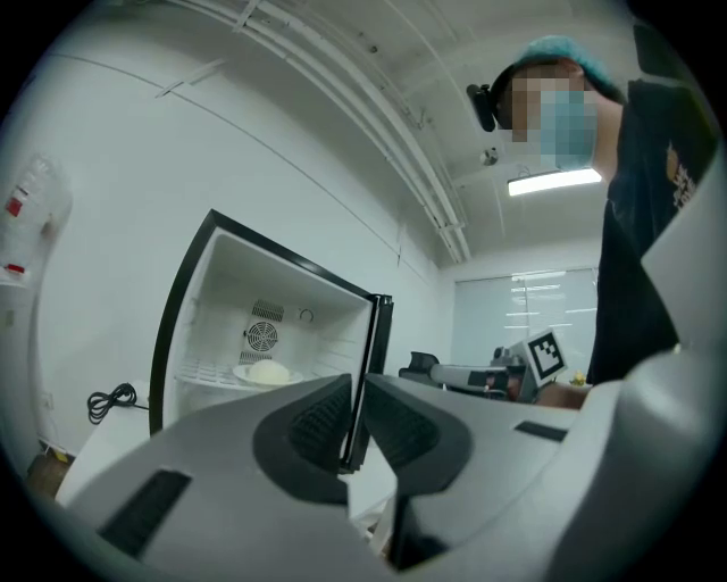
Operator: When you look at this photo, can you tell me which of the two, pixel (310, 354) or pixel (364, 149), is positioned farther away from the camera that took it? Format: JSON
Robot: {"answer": "pixel (364, 149)"}
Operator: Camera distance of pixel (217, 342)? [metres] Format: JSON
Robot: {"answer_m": 0.34}
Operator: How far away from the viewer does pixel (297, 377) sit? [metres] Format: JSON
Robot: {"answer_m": 0.35}
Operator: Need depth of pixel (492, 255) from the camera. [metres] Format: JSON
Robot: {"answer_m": 2.29}
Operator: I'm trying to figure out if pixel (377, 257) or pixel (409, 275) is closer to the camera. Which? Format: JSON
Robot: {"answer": "pixel (377, 257)"}
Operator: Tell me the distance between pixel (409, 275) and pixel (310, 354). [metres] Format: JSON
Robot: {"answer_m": 1.72}
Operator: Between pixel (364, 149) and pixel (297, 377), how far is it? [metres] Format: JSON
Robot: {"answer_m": 2.08}
